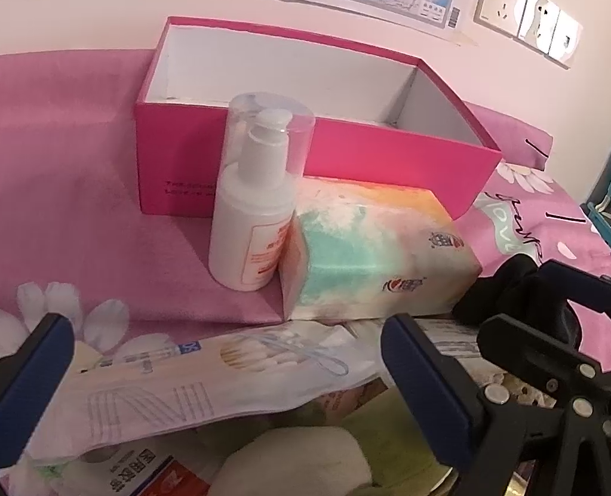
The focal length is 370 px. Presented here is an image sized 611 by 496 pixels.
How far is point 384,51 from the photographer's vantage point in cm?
35.4

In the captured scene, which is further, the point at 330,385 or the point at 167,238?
the point at 167,238

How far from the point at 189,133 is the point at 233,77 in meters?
0.178

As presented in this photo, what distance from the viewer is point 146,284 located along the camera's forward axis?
0.209m

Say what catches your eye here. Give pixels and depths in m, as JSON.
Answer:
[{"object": "swab pack", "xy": [205, 385], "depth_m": 0.135}]

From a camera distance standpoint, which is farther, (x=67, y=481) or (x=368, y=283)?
(x=368, y=283)

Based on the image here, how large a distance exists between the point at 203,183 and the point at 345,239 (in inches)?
4.11

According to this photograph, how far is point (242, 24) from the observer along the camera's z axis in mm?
303

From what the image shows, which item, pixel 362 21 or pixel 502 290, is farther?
pixel 362 21

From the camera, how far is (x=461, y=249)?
22.7 cm

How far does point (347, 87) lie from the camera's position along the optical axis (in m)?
0.382

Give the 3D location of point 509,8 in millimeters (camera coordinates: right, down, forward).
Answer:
(309, -311, 373)

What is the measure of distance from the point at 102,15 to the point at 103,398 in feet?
1.268

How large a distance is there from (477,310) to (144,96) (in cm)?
25.1

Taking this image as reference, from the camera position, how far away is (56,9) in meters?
0.270

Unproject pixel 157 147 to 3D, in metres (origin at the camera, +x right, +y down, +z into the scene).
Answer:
(-0.090, -0.062, 0.207)

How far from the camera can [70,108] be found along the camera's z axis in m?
0.321

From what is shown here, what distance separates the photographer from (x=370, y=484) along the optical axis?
11.9 cm
